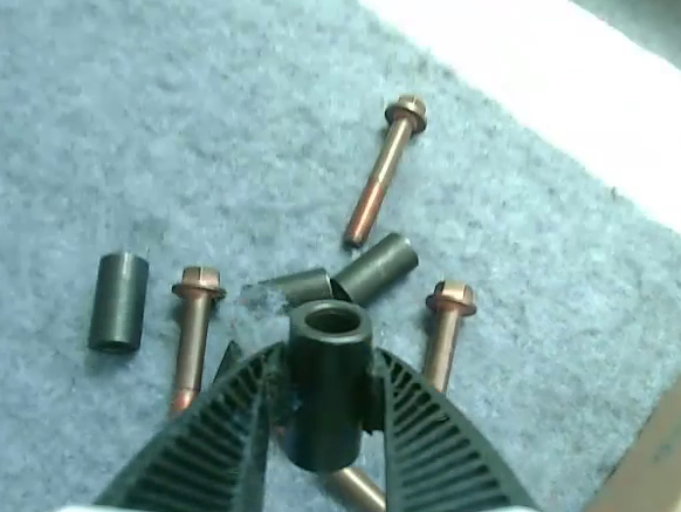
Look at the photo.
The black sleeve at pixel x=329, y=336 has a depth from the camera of 10.6 cm.
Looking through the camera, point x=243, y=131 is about 24.5 cm away.
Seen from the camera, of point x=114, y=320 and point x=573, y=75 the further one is point x=573, y=75.
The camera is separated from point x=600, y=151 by 25.6 cm.
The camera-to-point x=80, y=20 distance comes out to 26.4 cm.
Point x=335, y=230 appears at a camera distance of 22.8 cm.
